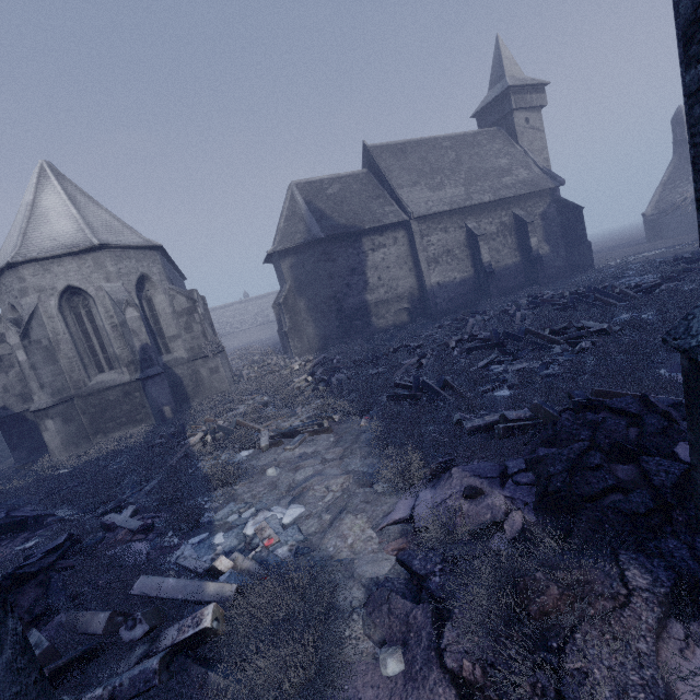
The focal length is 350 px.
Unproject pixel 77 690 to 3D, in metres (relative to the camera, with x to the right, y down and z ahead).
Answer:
(-2.36, 2.95, 3.03)

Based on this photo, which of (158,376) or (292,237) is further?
(292,237)

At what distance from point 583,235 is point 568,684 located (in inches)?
1224

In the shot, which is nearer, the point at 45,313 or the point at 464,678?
the point at 464,678

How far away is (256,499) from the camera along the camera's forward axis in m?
6.34

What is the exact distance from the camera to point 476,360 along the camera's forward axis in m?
10.7

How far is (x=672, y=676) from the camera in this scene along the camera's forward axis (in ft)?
7.06

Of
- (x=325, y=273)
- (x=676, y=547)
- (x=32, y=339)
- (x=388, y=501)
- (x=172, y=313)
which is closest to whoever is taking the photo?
(x=676, y=547)

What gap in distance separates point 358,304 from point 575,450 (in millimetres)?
19261

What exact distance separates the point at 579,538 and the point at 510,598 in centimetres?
91

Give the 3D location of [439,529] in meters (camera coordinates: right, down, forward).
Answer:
(1.04, 2.10, 4.09)

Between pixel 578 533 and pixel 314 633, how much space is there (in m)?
2.63

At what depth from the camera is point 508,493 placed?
3.96 m

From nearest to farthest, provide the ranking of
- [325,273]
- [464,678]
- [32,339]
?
1. [464,678]
2. [32,339]
3. [325,273]

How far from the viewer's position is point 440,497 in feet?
14.7

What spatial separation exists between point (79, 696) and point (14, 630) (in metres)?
2.92

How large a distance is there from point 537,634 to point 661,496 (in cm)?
170

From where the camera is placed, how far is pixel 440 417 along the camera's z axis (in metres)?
7.11

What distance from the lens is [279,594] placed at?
368cm

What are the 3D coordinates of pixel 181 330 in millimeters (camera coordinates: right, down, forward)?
(-7846, -889, 16250)

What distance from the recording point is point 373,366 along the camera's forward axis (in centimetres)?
1416

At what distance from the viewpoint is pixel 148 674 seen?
293 centimetres
